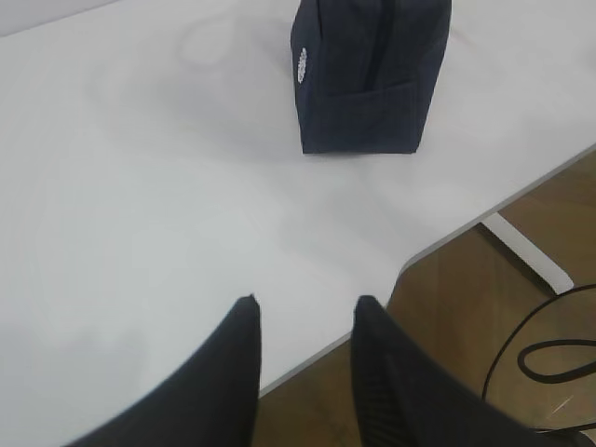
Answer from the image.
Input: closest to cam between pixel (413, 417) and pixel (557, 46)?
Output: pixel (413, 417)
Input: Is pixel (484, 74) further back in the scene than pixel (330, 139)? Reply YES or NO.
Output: YES.
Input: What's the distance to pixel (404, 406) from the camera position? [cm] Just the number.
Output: 7.1
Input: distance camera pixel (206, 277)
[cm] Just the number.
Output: 43.5
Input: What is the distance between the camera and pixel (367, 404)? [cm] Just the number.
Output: 9.8
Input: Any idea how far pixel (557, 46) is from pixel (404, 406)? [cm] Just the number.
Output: 73.2
